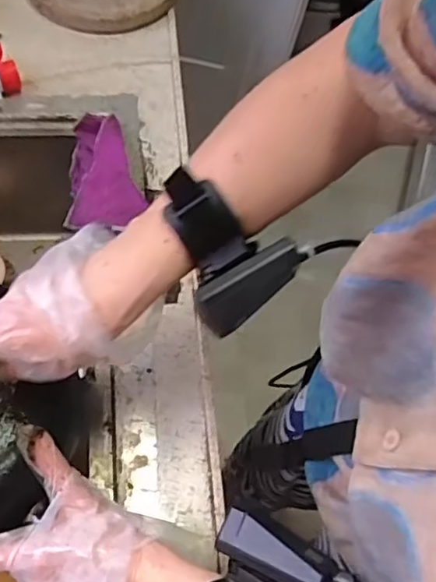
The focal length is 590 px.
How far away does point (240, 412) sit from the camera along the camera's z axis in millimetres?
1550

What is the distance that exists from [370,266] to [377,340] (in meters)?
0.048

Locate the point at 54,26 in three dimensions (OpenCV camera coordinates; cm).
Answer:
(-21.4, -33.3, 75.8)

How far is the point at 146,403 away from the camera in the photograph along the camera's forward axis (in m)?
0.517

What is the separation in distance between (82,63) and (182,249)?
47.9cm

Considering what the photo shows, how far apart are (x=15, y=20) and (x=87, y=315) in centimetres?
56.2

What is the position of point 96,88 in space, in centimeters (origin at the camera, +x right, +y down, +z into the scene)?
(-15.1, -24.0, 71.9)

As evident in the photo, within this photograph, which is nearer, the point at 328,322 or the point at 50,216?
the point at 328,322

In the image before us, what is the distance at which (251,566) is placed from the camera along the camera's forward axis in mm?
365

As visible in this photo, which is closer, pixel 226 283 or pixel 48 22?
pixel 226 283

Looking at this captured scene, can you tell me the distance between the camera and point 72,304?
363 millimetres

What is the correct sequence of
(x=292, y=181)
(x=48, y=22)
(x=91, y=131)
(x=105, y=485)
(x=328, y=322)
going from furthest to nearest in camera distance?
(x=48, y=22), (x=91, y=131), (x=105, y=485), (x=292, y=181), (x=328, y=322)

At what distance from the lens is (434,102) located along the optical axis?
0.310 meters

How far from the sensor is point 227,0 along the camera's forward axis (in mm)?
1234

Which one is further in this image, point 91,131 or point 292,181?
point 91,131

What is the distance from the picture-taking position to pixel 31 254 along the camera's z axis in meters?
0.797

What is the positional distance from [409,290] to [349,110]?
113 millimetres

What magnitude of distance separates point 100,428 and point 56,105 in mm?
390

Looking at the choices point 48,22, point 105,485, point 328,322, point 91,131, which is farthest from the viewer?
point 48,22

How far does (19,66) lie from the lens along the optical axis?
711 millimetres

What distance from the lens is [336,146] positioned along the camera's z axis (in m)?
0.367

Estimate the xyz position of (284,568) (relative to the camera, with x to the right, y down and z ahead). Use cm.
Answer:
(3.8, 16.8, 35.6)

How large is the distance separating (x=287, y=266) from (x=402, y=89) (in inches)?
4.57
